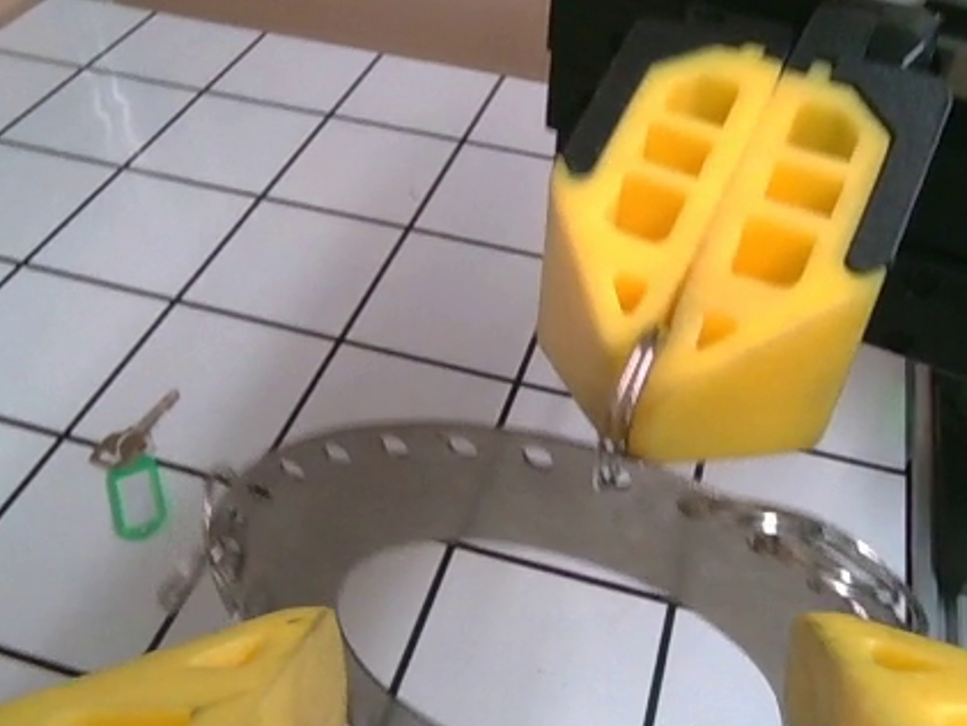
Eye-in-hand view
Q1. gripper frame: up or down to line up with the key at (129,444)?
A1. down

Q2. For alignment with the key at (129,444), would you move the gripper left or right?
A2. left

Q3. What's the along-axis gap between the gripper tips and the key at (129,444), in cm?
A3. 29.3 centimeters

